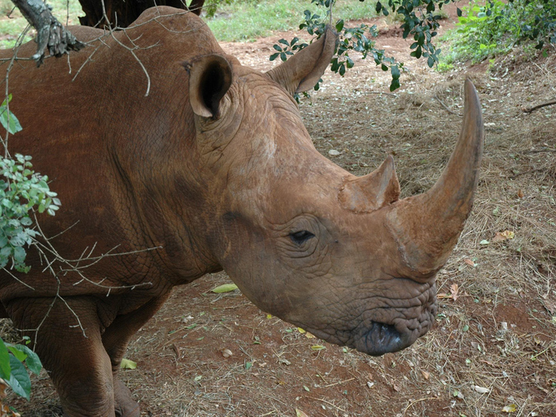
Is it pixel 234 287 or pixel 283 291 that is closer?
pixel 283 291

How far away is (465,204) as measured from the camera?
95.1 inches

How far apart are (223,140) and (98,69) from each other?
0.84 m

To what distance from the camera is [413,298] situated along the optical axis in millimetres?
2588

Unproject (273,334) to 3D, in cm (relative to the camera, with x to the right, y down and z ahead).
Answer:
(-4, 102, 504)

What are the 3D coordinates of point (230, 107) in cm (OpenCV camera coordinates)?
(-22, -46, 286)

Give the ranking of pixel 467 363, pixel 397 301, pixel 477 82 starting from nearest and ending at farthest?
pixel 397 301 → pixel 467 363 → pixel 477 82

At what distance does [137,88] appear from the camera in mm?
3069

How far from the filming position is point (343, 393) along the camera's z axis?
4.52 meters

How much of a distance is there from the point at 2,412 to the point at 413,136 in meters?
6.86

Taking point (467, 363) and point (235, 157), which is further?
point (467, 363)

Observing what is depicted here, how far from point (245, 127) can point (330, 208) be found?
0.57 meters

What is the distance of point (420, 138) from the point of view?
8.21m

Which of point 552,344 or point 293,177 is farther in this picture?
point 552,344

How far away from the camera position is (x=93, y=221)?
301 cm

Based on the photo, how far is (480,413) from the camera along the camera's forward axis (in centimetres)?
462

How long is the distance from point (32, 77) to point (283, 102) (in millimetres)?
1330

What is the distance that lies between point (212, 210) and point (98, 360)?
1060 millimetres

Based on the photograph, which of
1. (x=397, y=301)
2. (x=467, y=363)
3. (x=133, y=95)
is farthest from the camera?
(x=467, y=363)

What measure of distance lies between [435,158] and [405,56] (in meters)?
5.80

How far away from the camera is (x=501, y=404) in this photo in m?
4.72

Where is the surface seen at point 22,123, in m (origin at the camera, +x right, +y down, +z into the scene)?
(-1.27, -0.42, 3.06)

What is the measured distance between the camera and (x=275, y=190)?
9.04 ft
